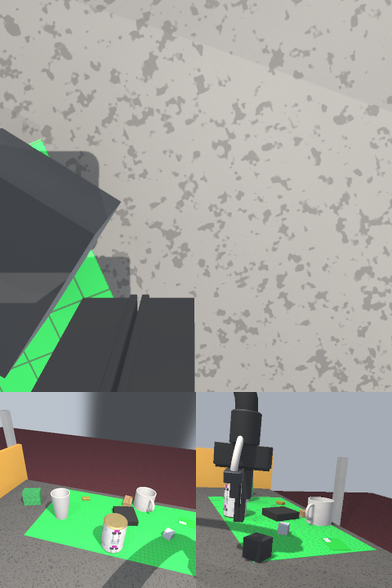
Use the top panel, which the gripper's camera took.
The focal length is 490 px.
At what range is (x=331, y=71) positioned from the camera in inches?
6.28

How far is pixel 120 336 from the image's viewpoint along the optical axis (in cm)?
7.6

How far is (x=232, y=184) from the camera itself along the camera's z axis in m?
0.166

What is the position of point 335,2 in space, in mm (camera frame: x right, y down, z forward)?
(44, -61, 156)

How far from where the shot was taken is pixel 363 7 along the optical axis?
15.6cm

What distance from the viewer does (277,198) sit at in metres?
0.166

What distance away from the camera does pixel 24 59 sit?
0.520ft

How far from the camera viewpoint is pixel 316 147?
0.164 metres

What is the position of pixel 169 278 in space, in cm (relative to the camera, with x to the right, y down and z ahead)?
(-0.9, 2.9, 17.1)

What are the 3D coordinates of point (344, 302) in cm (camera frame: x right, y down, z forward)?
(5.2, 3.7, 17.3)

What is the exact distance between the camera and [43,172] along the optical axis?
14.3 centimetres

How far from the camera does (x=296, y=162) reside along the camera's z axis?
0.164 metres
